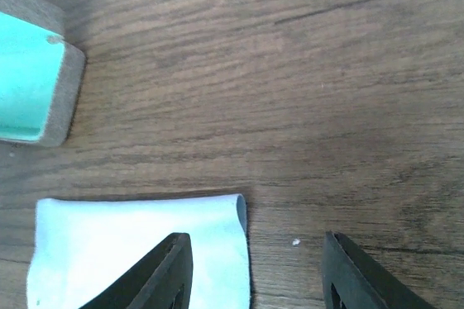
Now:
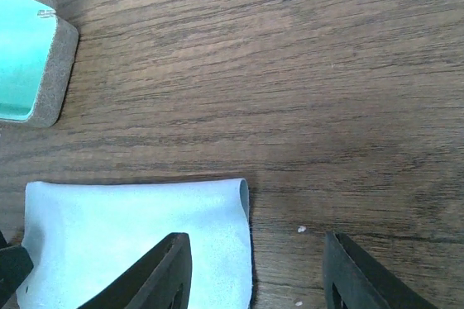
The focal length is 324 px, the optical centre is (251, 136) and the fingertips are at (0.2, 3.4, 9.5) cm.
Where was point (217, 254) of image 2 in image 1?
[216, 267]
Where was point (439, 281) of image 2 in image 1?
[426, 291]
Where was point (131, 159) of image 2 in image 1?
[135, 176]
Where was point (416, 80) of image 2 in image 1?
[401, 98]
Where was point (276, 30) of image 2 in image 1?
[269, 51]
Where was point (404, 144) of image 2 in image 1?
[390, 159]
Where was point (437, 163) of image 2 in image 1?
[422, 177]
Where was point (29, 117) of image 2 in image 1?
[39, 138]
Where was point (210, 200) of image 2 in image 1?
[209, 214]
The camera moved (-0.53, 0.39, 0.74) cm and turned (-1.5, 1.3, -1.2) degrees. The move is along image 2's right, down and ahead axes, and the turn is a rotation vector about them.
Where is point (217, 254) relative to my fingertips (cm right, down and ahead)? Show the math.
In image 1: (216, 267)
Lens distortion: small
With the camera's turn undone = (216, 267) rotated by (1.5, -1.3, 1.2) degrees = (206, 257)
Disparity in x = 206 - 217 = -11 px
Pixels from centre = 206 - 251 = -45 px
Depth = (focal length · move right - pixels from centre · move ahead) / disparity = (324 · (-0.53) - (-45) · 0.74) / (-11) = (-171.72 - (-33.3)) / (-11) = -138.42 / (-11) = 12.6 cm
Right of the camera = (x - centre x) · depth / focal length = (217 - 251) · 12.6 / 324 = -1.3 cm
Down from the camera = (y - centre y) · depth / focal length = (254 - 136) · 12.6 / 324 = 4.6 cm
Offset = (right, down, depth) - fingertips = (-1.3, 4.6, 12.6) - (0.2, 3.4, 9.5) = (-1.5, 1.2, 3.1) cm
Between the fingers? no
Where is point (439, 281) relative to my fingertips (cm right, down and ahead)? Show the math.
In image 1: (426, 291)
Lens distortion: small
With the camera's turn undone = (426, 291) rotated by (1.5, -1.3, 1.2) degrees = (411, 282)
Disparity in x = 411 - 439 = -28 px
Pixels from centre = 411 - 251 = 160 px
Depth = (focal length · move right - pixels from centre · move ahead) / disparity = (324 · (-0.53) - 160 · 0.74) / (-28) = (-171.72 - 118.4) / (-28) = -290.12 / (-28) = 10.4 cm
Right of the camera = (x - centre x) · depth / focal length = (439 - 251) · 10.4 / 324 = 6.0 cm
Down from the camera = (y - centre y) · depth / focal length = (281 - 136) · 10.4 / 324 = 4.7 cm
Offset = (right, down, depth) - fingertips = (6.0, 4.7, 10.4) - (0.2, 3.4, 9.5) = (5.8, 1.3, 0.9) cm
Between the fingers? no
